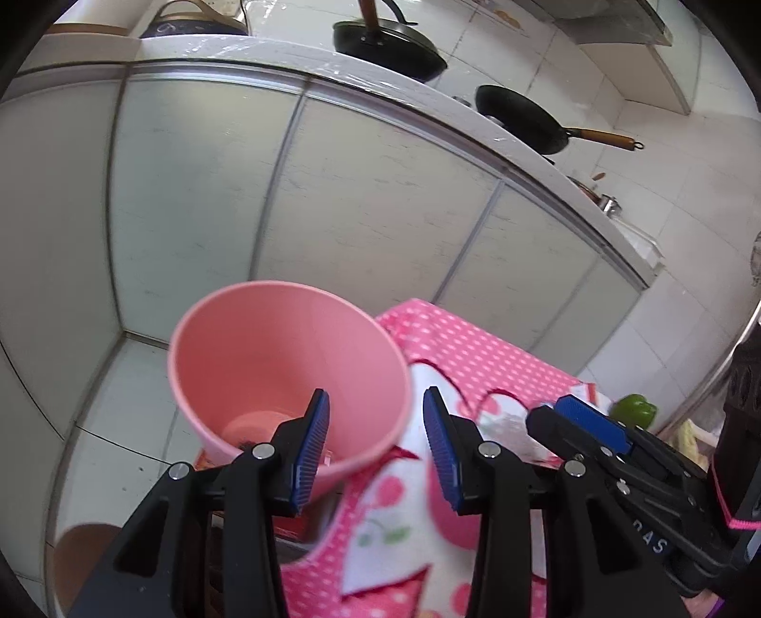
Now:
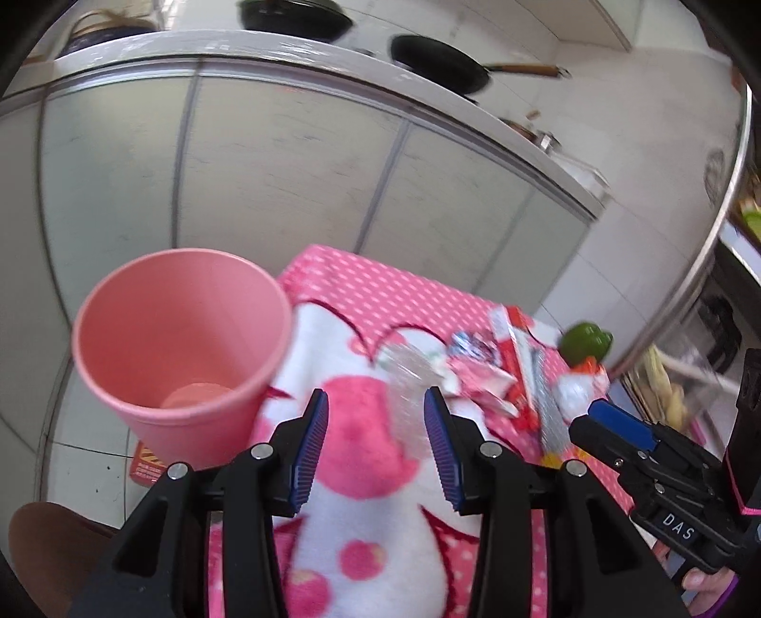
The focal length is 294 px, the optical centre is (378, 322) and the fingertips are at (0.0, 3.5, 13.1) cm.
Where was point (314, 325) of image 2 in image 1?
[424, 384]
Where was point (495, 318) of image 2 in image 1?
[574, 392]
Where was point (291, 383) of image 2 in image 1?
[416, 445]
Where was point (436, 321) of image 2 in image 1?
[520, 387]
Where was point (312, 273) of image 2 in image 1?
[419, 330]
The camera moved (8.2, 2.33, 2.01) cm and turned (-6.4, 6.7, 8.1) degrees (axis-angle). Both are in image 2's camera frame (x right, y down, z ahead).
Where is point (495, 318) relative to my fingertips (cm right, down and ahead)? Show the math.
Match in image 1: (574, 392)
Lens distortion: too large to triangulate
Estimated depth ≈ 29.2 cm
Right of the camera ≈ 12.3 cm
Down from the camera ≈ -0.4 cm
Offset = (right, down, depth) - fingertips = (12.3, -0.4, 29.2) - (0.0, 3.5, 13.1) = (12.3, -3.9, 16.1) cm
Would the fingertips close on that exact spot? no
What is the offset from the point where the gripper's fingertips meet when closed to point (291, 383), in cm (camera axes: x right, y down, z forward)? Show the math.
Match in image 1: (416, 445)
Lens distortion: too large to triangulate
Estimated depth ≈ 21.2 cm
Right of the camera ≈ -6.6 cm
Down from the camera ≈ 4.6 cm
Offset = (right, down, depth) - fingertips = (-6.6, 4.6, 21.2) - (0.0, 3.5, 13.1) = (-6.6, 1.1, 8.1) cm
Would the fingertips close on that exact spot? no
